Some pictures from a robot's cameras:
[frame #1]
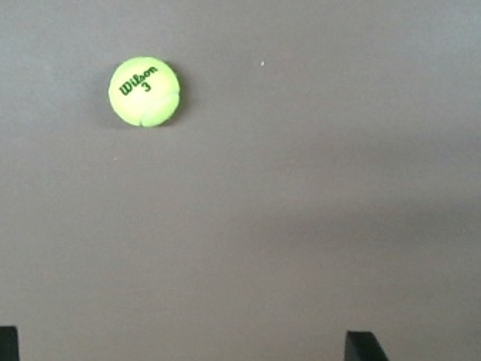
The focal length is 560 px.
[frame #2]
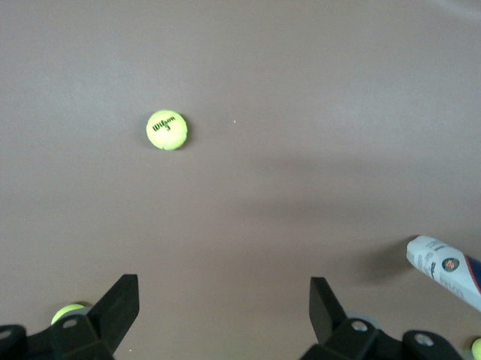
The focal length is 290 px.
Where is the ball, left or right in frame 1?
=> Left.
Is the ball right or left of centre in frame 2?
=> Left.
